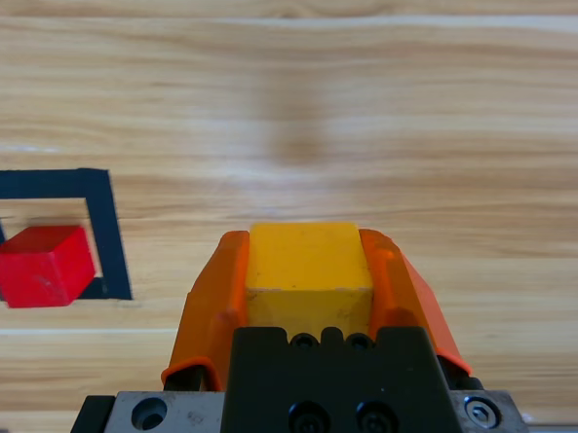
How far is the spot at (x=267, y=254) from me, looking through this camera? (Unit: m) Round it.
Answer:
0.13
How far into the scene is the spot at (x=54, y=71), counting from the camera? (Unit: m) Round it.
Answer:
0.22
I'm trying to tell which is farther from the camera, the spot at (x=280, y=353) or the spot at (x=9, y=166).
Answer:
spot at (x=9, y=166)
